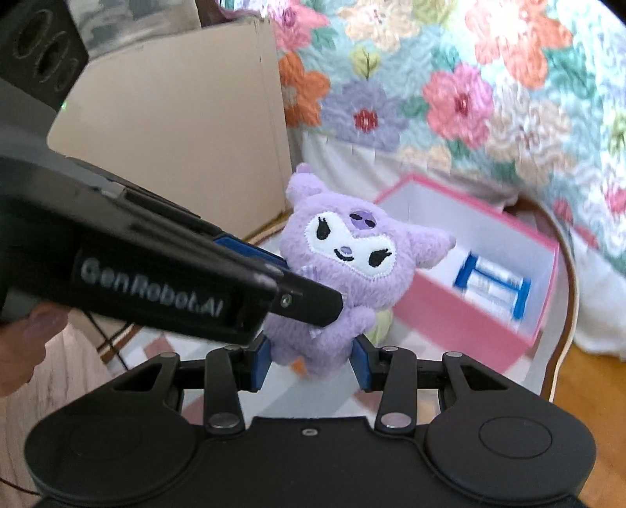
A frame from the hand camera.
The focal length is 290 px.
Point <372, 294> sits 13 cm from the camera.
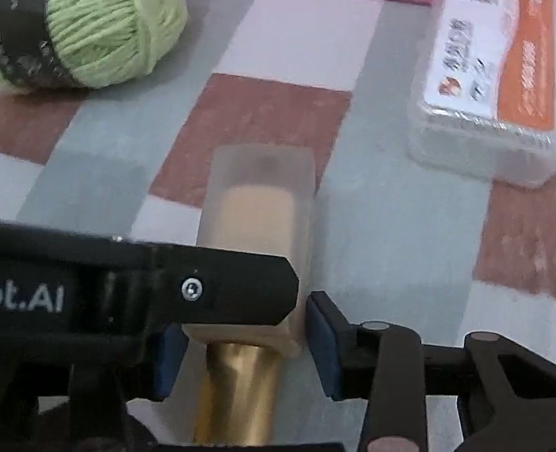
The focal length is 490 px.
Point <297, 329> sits 13 cm from the camera.
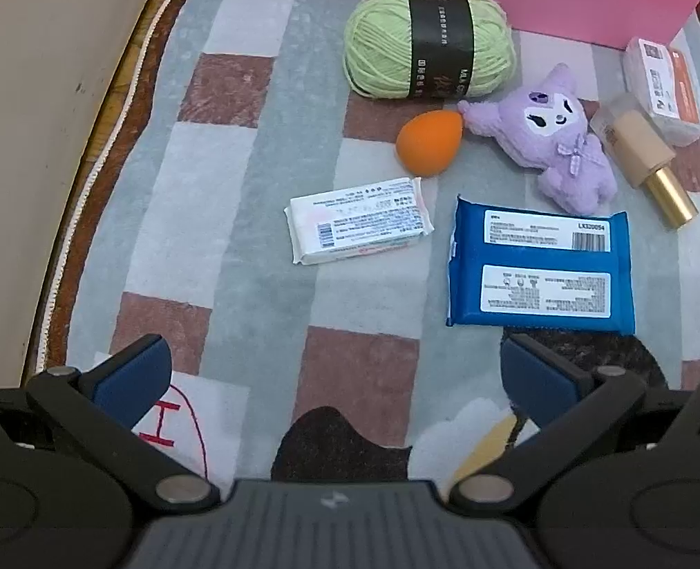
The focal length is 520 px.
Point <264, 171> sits 36 cm from the camera.
